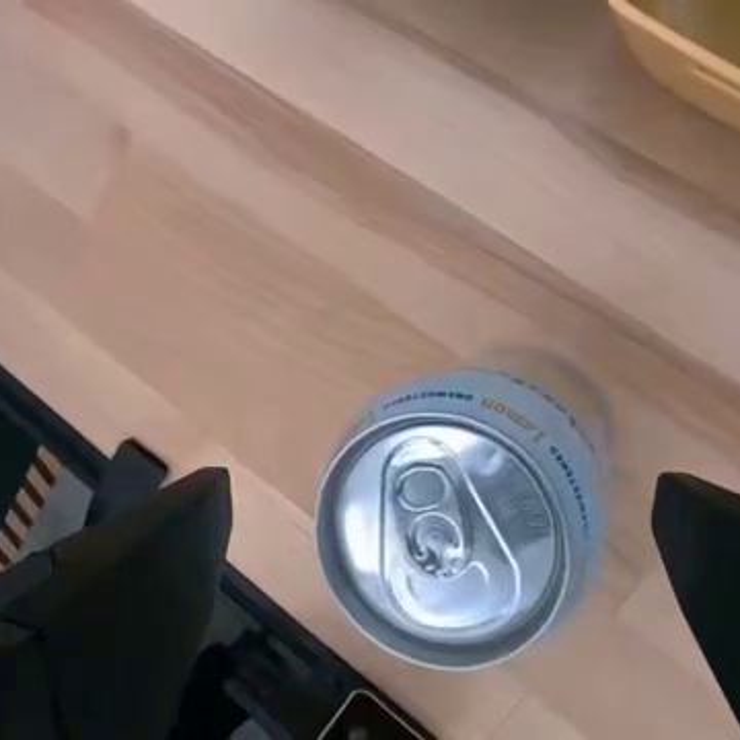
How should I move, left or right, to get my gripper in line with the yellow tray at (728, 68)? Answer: right
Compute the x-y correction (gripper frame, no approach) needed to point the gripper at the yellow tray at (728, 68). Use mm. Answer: right: 65 mm and up: 67 mm
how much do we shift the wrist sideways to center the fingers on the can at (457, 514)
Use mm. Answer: right: 5 mm
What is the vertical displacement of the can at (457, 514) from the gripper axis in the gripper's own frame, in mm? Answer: down: 14 mm
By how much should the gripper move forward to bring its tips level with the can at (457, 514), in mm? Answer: 14 mm
